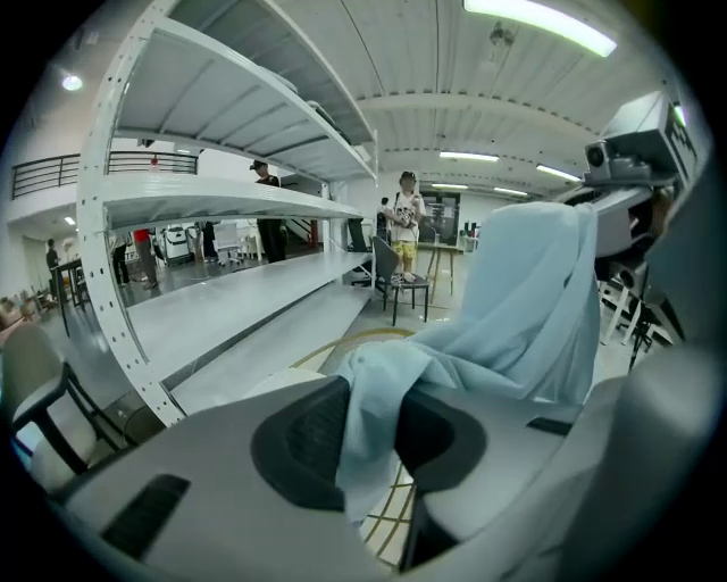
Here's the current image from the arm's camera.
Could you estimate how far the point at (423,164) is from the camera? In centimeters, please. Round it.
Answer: 433 cm
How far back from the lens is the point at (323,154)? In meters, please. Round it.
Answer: 1.00 m
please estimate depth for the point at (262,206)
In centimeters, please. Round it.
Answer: 61 cm
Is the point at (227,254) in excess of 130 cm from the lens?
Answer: yes
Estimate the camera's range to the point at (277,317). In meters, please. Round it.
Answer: 1.37 m
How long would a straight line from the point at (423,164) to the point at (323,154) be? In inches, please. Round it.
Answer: 189 in
